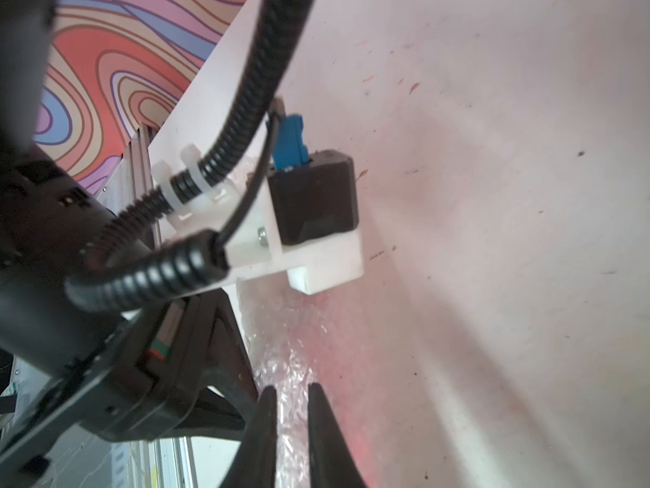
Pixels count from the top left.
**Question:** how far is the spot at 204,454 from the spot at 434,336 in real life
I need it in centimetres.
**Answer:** 20 centimetres

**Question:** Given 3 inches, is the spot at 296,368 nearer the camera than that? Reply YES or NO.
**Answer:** NO

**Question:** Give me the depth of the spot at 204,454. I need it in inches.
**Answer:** 8 inches

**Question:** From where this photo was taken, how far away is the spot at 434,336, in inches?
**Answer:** 6 inches

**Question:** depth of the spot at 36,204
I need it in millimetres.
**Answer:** 87 millimetres

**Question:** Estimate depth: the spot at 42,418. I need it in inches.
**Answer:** 3 inches

